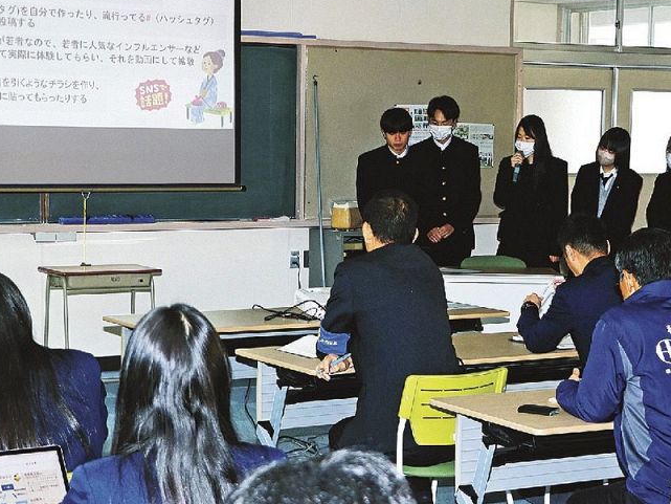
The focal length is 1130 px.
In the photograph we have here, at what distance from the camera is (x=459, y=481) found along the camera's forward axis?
12.0 ft

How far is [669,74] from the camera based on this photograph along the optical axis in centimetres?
884

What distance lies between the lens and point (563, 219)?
264 inches

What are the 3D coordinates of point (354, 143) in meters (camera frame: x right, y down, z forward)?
(0.13, -0.75, 7.73)

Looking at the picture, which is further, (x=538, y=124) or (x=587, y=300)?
(x=538, y=124)

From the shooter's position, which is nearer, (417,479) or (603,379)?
(603,379)

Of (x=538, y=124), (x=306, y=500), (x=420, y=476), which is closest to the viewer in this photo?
(x=306, y=500)

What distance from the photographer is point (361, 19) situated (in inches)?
304

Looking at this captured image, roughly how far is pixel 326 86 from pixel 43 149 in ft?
6.37

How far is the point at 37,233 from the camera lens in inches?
272

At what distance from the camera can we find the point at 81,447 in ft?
8.90

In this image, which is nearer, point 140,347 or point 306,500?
point 306,500

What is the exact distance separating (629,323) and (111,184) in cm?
452

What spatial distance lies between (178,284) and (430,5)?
8.64 feet

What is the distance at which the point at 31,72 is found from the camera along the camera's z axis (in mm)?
6732

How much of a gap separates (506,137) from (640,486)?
525cm

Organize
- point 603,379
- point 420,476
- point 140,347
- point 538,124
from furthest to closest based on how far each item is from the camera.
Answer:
point 538,124
point 420,476
point 603,379
point 140,347

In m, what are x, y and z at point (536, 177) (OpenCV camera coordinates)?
(1.16, -0.43, 6.52)

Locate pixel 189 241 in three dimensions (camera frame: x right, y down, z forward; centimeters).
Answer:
(-96, -7, 744)

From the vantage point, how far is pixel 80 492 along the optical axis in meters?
1.90

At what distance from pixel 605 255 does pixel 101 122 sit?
3.89 meters

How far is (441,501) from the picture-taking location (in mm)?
4731

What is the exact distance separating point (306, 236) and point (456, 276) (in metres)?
2.11
